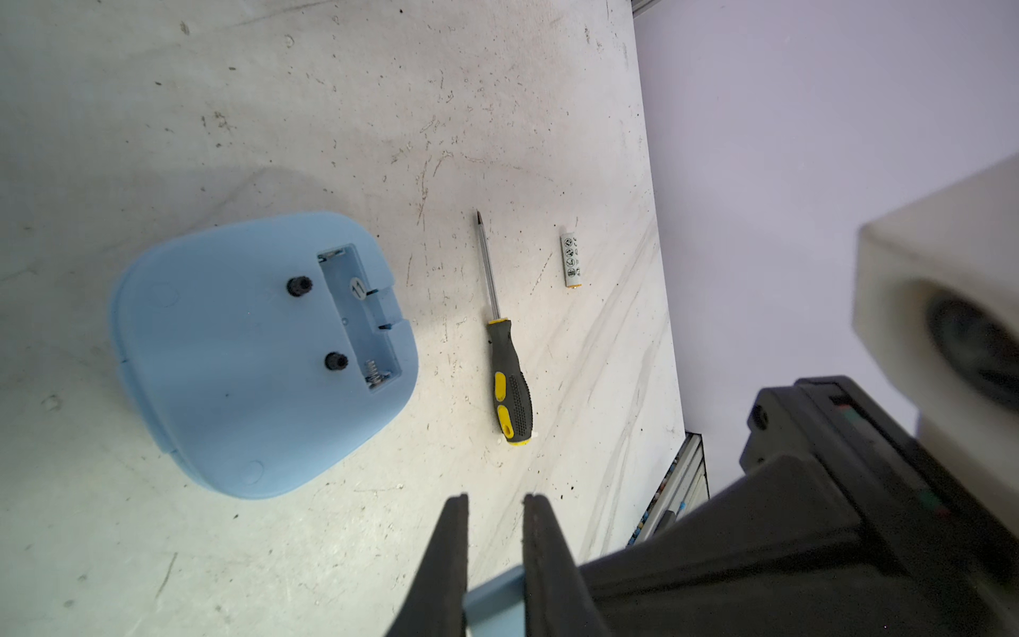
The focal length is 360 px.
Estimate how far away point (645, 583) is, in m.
0.090
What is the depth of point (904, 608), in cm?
6.9
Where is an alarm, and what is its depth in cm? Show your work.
Pixel: (259, 353)
Endpoints: (221, 227), (311, 478)
Span in pixels = √((311 − 221)² + (478 − 227)²) = 267 px
True span ≈ 8.7 cm
Distance from the camera = focal length × true span ÷ span in pixels = 360 × 8.7 ÷ 267 = 11.7 cm
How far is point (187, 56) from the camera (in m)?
0.142
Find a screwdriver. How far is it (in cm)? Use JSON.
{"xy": [510, 386], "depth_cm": 24.8}
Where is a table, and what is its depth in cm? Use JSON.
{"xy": [276, 110], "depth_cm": 16.5}
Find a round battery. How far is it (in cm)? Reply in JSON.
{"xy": [572, 260], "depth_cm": 34.0}
